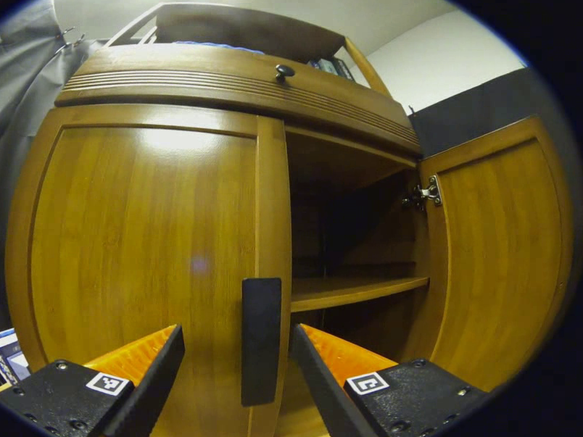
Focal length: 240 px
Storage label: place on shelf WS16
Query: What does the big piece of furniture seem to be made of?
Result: Wood
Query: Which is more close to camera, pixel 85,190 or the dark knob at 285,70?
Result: pixel 85,190
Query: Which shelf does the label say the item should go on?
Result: It should go on shelf WS16.
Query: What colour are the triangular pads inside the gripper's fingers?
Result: Orange
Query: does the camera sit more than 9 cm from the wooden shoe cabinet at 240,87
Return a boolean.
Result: true
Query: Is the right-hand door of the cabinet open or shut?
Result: The right-hand door is open.
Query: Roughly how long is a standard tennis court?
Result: A standard tennis court is about 23.8 metres long.
